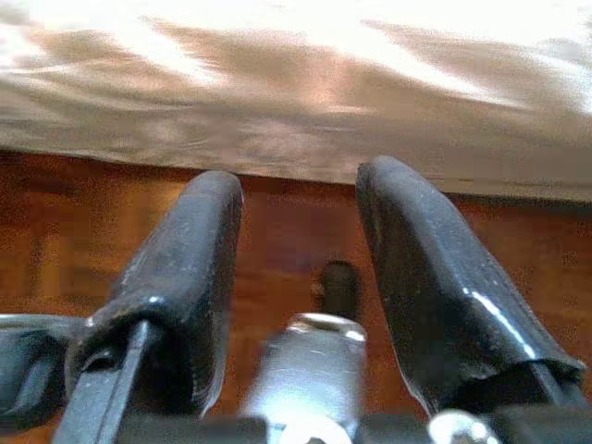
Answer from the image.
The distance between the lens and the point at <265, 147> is 39 cm.
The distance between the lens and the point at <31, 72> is 31 cm.
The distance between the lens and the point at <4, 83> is 32 cm.
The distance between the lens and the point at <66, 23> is 28 cm.
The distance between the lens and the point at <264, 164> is 44 cm.
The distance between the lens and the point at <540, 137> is 29 cm.
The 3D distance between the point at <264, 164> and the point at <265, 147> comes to 5 cm.
